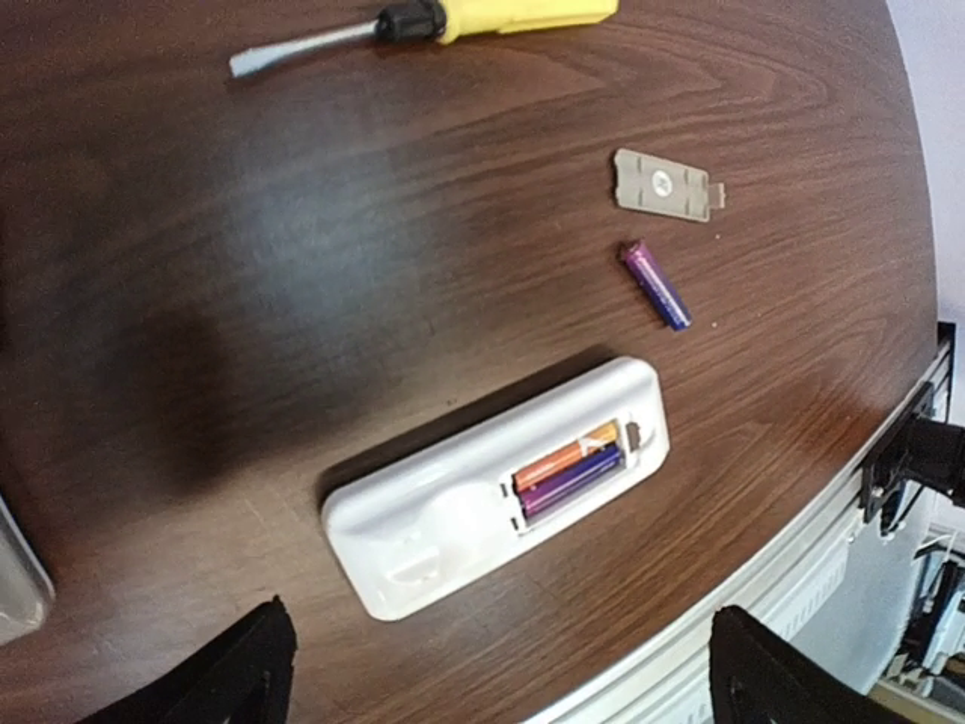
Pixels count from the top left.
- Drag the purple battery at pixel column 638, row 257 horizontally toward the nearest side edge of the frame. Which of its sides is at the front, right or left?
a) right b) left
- a
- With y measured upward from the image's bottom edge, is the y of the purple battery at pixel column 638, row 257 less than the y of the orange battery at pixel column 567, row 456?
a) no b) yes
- a
